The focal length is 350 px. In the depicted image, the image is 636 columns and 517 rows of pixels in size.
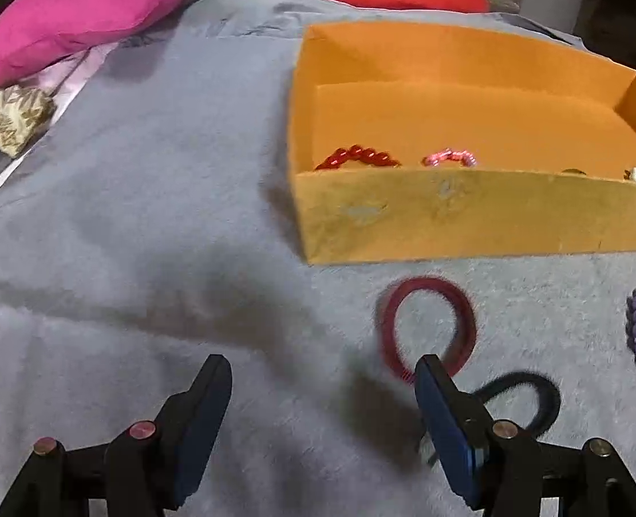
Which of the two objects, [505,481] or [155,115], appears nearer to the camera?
[505,481]

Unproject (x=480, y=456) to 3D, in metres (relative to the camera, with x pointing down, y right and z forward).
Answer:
(0.046, 0.038, 0.066)

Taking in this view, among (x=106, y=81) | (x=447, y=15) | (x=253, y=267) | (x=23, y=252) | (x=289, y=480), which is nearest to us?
(x=289, y=480)

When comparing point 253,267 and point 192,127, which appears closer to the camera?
point 253,267

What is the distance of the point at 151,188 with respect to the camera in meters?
0.23

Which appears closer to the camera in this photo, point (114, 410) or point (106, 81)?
point (114, 410)

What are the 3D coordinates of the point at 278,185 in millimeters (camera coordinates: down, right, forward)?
(-47, -25, 220)

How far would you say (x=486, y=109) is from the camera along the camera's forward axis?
256 millimetres

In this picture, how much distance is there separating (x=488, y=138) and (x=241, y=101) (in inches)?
8.37

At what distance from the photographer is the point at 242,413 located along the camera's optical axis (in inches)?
5.45

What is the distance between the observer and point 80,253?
0.20 meters

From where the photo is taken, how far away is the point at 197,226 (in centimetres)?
20.5

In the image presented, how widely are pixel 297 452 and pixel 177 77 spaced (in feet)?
1.30

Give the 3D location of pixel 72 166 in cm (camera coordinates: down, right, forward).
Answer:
(-8.9, -23.2, 26.6)

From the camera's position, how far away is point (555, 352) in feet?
0.45

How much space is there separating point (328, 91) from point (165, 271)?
205 mm

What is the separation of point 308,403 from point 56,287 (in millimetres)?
180

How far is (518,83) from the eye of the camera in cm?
26.9

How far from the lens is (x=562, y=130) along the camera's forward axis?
0.24 m

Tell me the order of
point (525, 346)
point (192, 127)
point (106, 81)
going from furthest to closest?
point (106, 81), point (192, 127), point (525, 346)

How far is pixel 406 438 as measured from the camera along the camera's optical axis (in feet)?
0.42

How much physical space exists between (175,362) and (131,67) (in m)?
0.41

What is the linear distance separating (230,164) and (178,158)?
0.155ft
